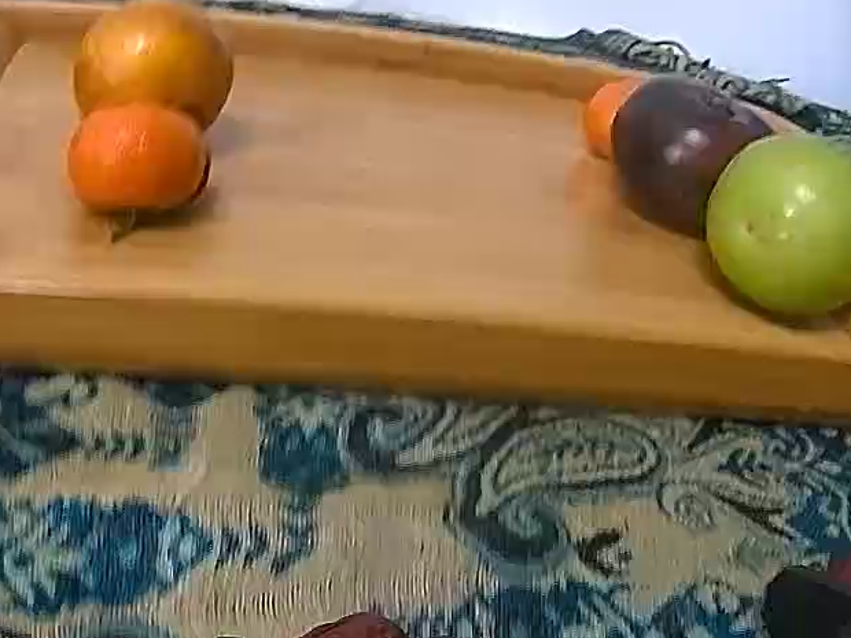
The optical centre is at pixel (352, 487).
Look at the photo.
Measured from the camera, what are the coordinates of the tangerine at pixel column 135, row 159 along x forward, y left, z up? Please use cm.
27.2, 5.5, 7.0
